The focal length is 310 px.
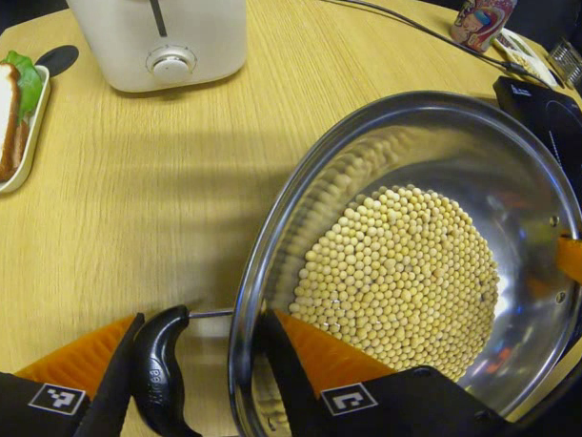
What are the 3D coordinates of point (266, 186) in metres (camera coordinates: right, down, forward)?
(-0.016, -0.024, 0.204)

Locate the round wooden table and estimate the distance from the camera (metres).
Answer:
[140, 206], 0.184 metres

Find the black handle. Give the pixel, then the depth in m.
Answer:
[161,373], 0.095 m

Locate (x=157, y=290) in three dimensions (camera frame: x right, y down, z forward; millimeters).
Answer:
(-80, 52, 171)

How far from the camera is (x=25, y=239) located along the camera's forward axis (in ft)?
0.520

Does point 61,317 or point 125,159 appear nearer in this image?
point 61,317

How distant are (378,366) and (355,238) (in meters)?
0.106

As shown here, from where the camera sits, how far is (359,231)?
195 millimetres

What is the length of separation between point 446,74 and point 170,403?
39.2 cm

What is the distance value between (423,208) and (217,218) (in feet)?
0.474

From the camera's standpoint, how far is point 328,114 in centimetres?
23.2

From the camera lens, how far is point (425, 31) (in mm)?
311

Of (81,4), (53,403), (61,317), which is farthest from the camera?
(61,317)

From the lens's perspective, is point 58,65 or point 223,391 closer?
point 223,391

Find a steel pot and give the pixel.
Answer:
(520, 176)

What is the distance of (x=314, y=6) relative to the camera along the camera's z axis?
11.34 inches

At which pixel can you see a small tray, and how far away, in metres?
(23, 170), 0.158 metres

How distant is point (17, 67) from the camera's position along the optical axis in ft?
0.516

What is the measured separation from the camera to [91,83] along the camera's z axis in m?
0.206

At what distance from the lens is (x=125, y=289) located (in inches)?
6.57

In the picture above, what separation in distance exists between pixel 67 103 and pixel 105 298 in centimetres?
19.5
